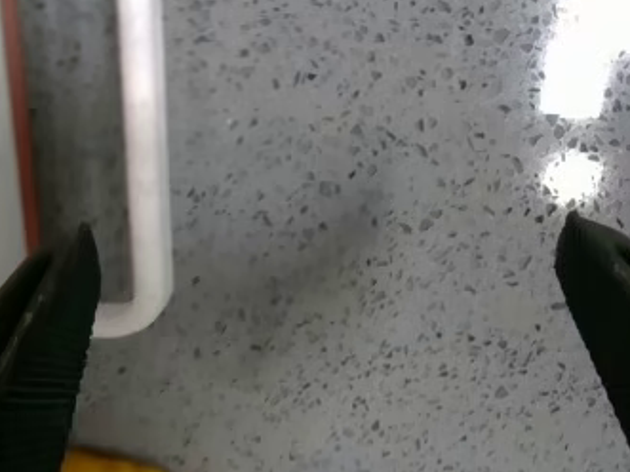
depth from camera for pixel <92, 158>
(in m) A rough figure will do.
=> Somewhere near 0.21 m.
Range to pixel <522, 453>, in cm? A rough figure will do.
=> About 23 cm from the camera.
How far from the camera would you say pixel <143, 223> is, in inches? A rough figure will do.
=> Somewhere near 7 in.
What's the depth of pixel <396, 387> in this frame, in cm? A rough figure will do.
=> Pixel <396, 387> sits about 23 cm away.
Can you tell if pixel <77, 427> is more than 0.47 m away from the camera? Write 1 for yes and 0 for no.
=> 0
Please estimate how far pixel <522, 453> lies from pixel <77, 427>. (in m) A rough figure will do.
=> It's about 0.17 m.
